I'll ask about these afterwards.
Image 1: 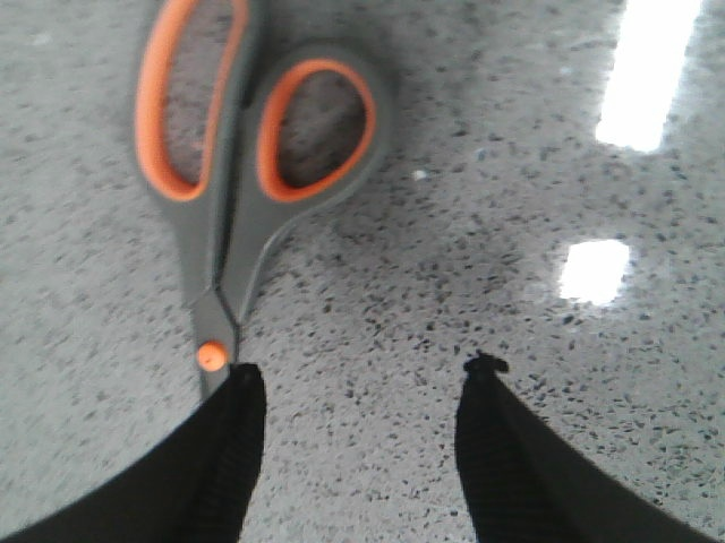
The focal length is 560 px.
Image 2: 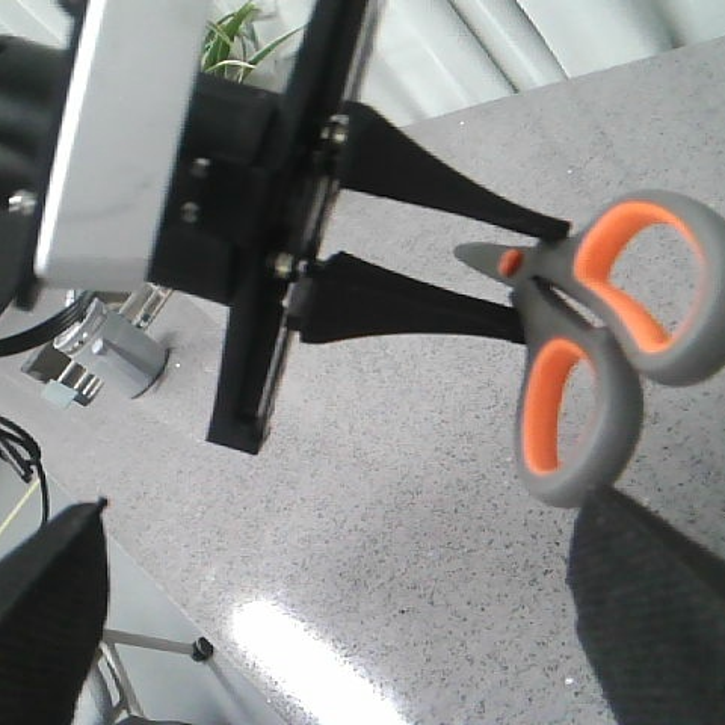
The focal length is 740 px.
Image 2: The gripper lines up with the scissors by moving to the right.
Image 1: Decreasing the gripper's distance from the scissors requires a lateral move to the left.
